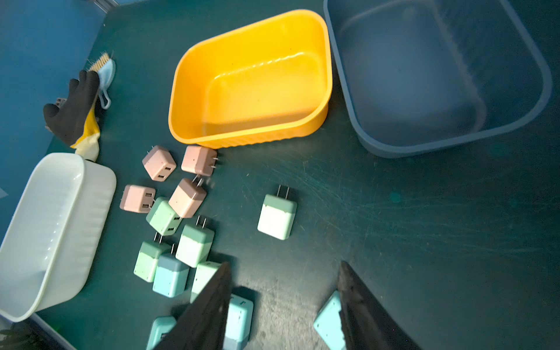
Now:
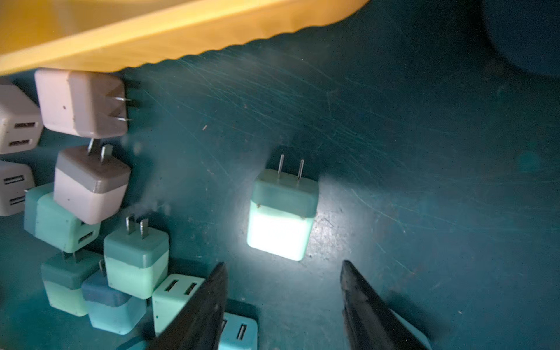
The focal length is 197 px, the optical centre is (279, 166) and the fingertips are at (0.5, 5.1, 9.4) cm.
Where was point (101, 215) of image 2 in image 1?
[187, 213]
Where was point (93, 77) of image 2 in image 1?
[209, 149]
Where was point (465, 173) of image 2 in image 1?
[367, 201]
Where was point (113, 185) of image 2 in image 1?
[199, 198]
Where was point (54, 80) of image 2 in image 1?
[194, 149]
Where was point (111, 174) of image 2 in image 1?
[200, 192]
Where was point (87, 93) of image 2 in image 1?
[205, 154]
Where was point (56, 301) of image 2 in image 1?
[139, 269]
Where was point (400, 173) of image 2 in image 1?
[337, 201]
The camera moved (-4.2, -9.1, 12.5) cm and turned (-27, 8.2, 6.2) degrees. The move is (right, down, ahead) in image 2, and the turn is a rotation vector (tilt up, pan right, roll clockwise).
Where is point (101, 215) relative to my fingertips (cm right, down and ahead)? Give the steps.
Same point in image 1: (187, 213)
Lens distortion: small
Corrected for the turn = (187, 213) rotated by (27, -8.2, -6.2) degrees = (152, 131)
Parallax in y = 131 − 215 = -84 px
Pixels from centre = 131 − 166 = -35 px
Depth = (focal length × move down − pixels from centre × move ahead) ÷ parallax = (197 × (-9.1) − (-35) × 12.5) ÷ (-84) = (-1792.7 − (-437.5)) ÷ (-84) = -1355.2 ÷ (-84) = 16.1 cm
Right of the camera ≈ -14.6 cm
Down from the camera ≈ 3.8 cm
Offset = (right, down, depth) − fingertips = (-14.6, 3.8, 16.1) − (0.5, 5.1, 9.4) = (-15.1, -1.3, 6.7) cm
Would closing now pinch that exact spot? no
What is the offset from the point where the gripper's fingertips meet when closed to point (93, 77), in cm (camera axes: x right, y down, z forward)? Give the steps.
Same point in image 1: (209, 149)
Lens distortion: small
Corrected for the turn = (209, 149) rotated by (27, -8.2, -6.2) degrees = (152, 50)
Parallax in x = 152 − 93 = 59 px
Pixels from centre = 152 − 279 = -127 px
Depth = (focal length × move right − pixels from centre × move ahead) ÷ parallax = (197 × (-4.2) − (-127) × 12.5) ÷ 59 = (-827.4 − (-1587.5)) ÷ 59 = 760.1 ÷ 59 = 12.9 cm
Right of the camera ≈ -12.3 cm
Down from the camera ≈ -5.4 cm
Offset = (right, down, depth) − fingertips = (-12.3, -5.4, 12.9) − (0.5, 5.1, 9.4) = (-12.8, -10.5, 3.5) cm
Would closing now pinch that exact spot? no
